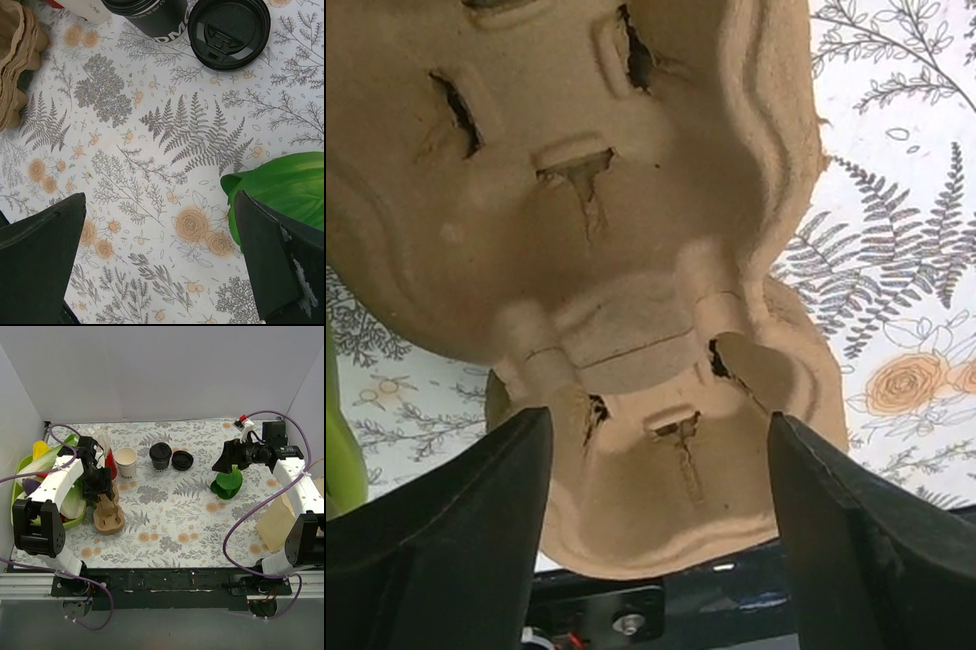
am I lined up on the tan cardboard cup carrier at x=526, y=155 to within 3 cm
No

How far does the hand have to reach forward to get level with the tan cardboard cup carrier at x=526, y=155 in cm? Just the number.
6.8

